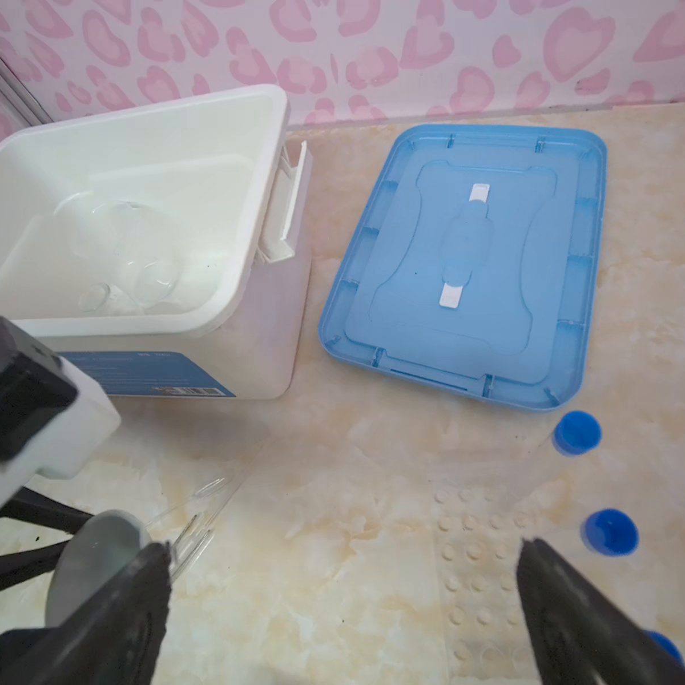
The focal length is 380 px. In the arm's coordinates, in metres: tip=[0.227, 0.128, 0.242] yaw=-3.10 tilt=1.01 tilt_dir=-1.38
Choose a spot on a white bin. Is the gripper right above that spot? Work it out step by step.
White bin: pixel (191, 158)
Going straight down, the gripper lands at: (409, 576)
Gap right in the picture ≈ -0.180 m
Gap up in the picture ≈ 0.349 m
Picture right, in the arm's axes = (cos(yaw), sin(yaw)) = (cos(-3.10), sin(-3.10)) = (-0.999, -0.042)
Picture up, in the arm's axes = (-sin(yaw), cos(yaw)) = (0.042, -0.999)
Move = gap right × picture right + gap up × picture up = -0.180 × (-0.999, -0.042) + 0.349 × (0.042, -0.999) = (0.194, -0.341) m
Goal = tip + move = (0.227, 0.128) + (0.194, -0.341) = (0.421, -0.213) m
Distance to move = √(0.194² + (-0.341)²) = 0.392 m
Lined up (within 0.02 m)? 0.392 ≥ 0.02, so no
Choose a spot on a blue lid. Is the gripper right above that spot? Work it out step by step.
Blue lid: pixel (465, 283)
Going straight down, the gripper lands at: (409, 576)
Gap right in the picture ≈ 0.080 m
Gap up in the picture ≈ 0.243 m
Picture right, in the arm's axes = (cos(yaw), sin(yaw)) = (cos(-3.10), sin(-3.10)) = (-0.999, -0.042)
Picture up, in the arm's axes = (-sin(yaw), cos(yaw)) = (0.042, -0.999)
Move = gap right × picture right + gap up × picture up = 0.080 × (-0.999, -0.042) + 0.243 × (0.042, -0.999) = (-0.070, -0.246) m
Goal = tip + move = (0.227, 0.128) + (-0.070, -0.246) = (0.157, -0.118) m
Distance to move = √((-0.070)² + (-0.246)²) = 0.256 m
Lined up (within 0.02 m)? 0.256 ≥ 0.02, so no
